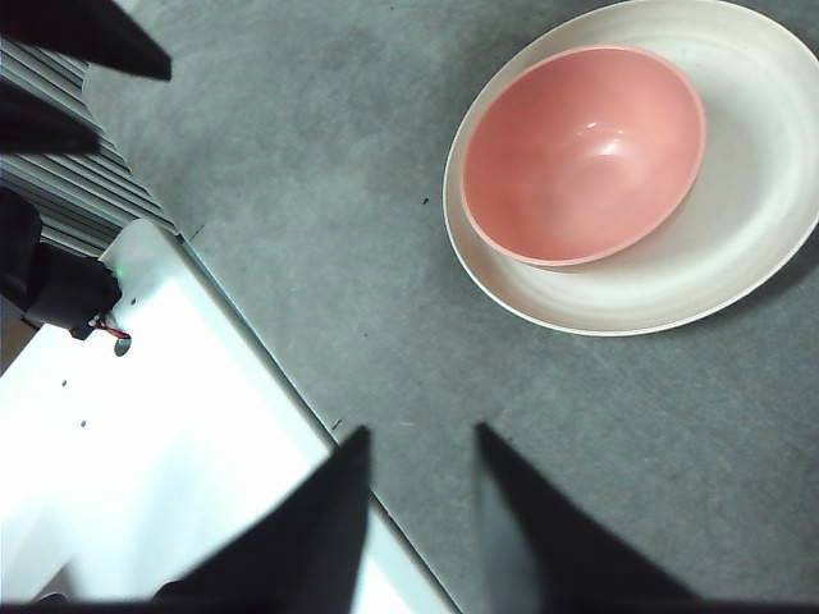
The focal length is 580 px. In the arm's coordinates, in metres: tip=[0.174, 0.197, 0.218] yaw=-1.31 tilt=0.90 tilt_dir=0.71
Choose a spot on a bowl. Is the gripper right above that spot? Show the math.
Bowl: at (584, 154)
Spot straight below the gripper: (609, 509)
Error right in the picture: about 0.012 m (measured parallel to the ground, though from here the point appears left of the landing spot)
Error up in the picture: about 0.195 m
Picture right, in the arm's axes = (cos(yaw), sin(yaw)) = (cos(-1.31), sin(-1.31)) = (0.258, -0.966)
Picture up, in the arm's axes = (-sin(yaw), cos(yaw)) = (0.966, 0.258)
Move = error right * picture right + error up * picture up = 0.012 * (0.258, -0.966) + 0.195 * (0.966, 0.258) = (0.191, 0.039) m
New position = tip + move = (0.174, 0.197) + (0.191, 0.039) = (0.365, 0.236) m
Length of the move = sqrt(0.191^2 + 0.039^2) = 0.195 m
Lined up (within 0.02 m)? 0.195 >= 0.02, so no
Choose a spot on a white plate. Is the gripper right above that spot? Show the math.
White plate: at (749, 211)
Spot straight below the gripper: (609, 509)
Error right in the picture: about 0.086 m
Error up in the picture: about 0.140 m
Picture right, in the arm's axes = (cos(yaw), sin(yaw)) = (cos(-1.31), sin(-1.31)) = (0.258, -0.966)
Picture up, in the arm's axes = (-sin(yaw), cos(yaw)) = (0.966, 0.258)
Move = error right * picture right + error up * picture up = 0.086 * (0.258, -0.966) + 0.140 * (0.966, 0.258) = (0.157, -0.047) m
New position = tip + move = (0.174, 0.197) + (0.157, -0.047) = (0.331, 0.150) m
Length of the move = sqrt(0.157^2 + (-0.047)^2) = 0.164 m
Lined up (within 0.02 m)? 0.164 >= 0.02, so no
